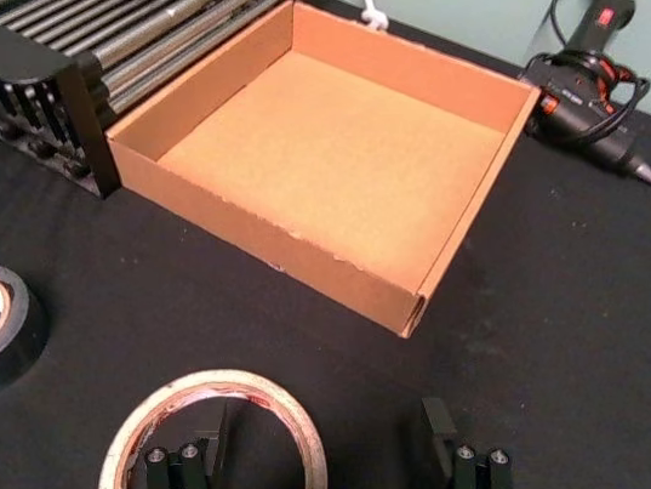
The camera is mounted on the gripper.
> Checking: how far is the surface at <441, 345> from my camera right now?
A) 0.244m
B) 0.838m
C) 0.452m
A
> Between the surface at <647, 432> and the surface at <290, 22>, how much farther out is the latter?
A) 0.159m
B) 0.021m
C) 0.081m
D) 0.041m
A
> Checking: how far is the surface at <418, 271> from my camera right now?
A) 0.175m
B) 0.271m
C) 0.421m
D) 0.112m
B
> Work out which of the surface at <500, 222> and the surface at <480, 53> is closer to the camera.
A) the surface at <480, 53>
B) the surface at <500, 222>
B
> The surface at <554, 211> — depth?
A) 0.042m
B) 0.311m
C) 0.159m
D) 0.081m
B
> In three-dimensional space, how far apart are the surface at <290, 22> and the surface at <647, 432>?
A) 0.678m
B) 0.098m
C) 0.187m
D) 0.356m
D
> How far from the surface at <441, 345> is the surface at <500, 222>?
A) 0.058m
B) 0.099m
B
